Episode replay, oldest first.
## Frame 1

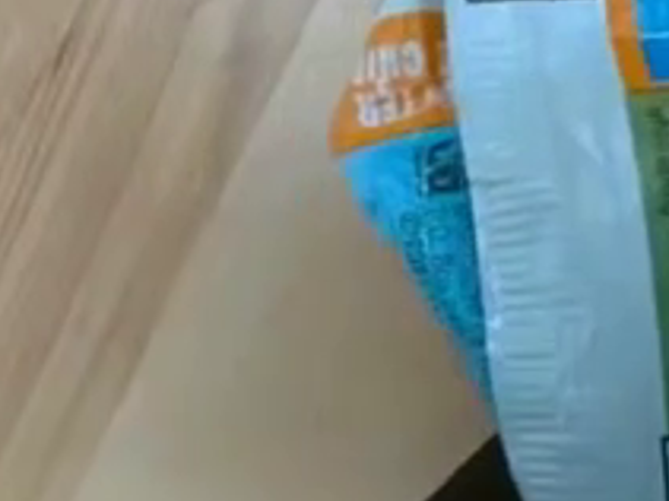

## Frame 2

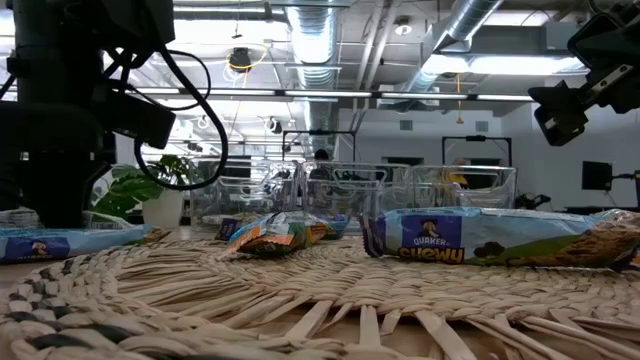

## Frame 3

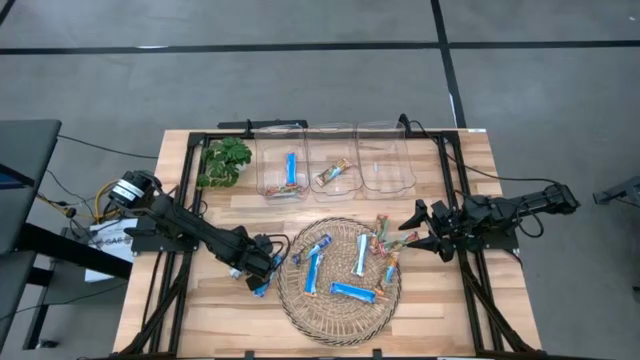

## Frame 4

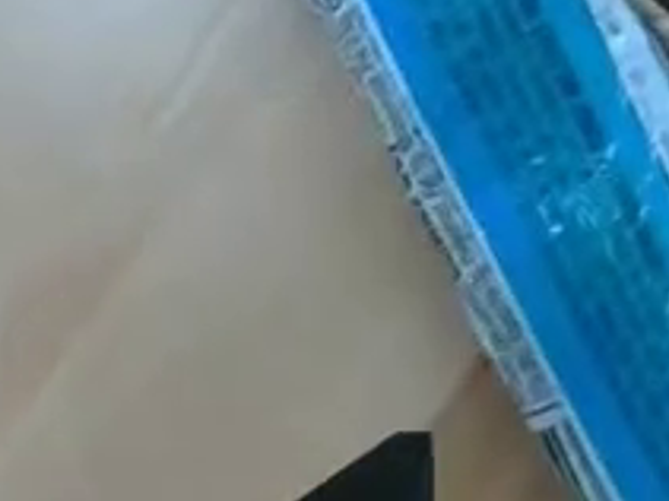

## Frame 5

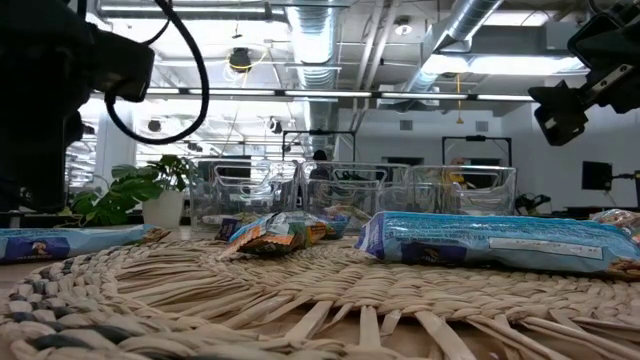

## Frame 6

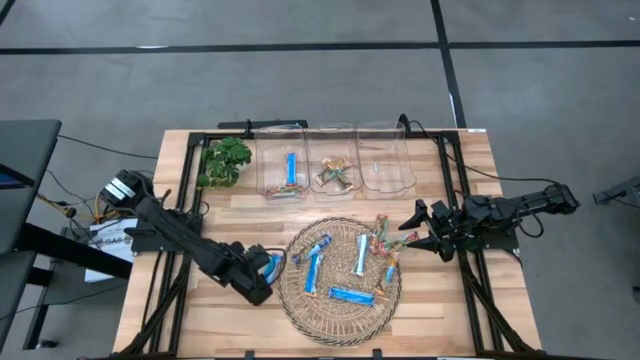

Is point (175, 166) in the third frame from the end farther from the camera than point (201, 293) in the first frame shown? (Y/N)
Y
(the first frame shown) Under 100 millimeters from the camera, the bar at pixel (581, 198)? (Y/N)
Y
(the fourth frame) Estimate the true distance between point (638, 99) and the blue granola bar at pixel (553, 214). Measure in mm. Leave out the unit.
17
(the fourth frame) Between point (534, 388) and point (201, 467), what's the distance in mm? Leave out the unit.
48
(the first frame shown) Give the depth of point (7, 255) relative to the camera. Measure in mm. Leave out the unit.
121
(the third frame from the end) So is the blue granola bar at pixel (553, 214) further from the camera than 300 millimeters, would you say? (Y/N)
N
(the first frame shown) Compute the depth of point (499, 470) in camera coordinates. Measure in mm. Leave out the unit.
90
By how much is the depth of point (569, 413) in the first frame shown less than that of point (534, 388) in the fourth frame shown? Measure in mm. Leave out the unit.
46
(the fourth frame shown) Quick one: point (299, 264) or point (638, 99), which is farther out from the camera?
point (299, 264)
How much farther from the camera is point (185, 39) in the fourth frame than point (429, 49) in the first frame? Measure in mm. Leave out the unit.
52
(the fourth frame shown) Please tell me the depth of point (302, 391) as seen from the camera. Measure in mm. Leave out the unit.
144
